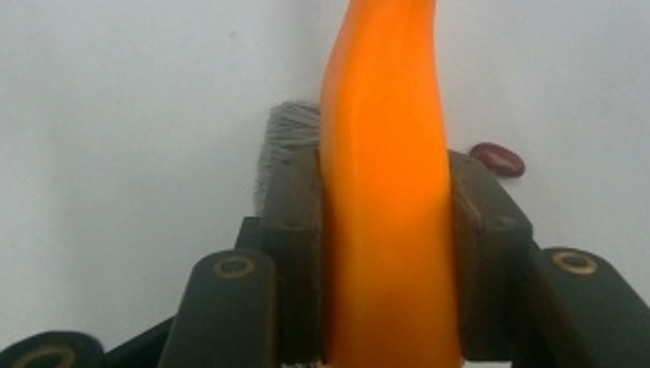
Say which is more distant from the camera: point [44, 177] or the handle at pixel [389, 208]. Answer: point [44, 177]
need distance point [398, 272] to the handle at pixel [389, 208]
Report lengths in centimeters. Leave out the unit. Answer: 1.1
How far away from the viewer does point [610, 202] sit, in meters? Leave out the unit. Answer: 0.148
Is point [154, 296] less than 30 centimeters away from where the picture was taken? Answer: yes
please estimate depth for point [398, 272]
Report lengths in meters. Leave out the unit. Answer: 0.082
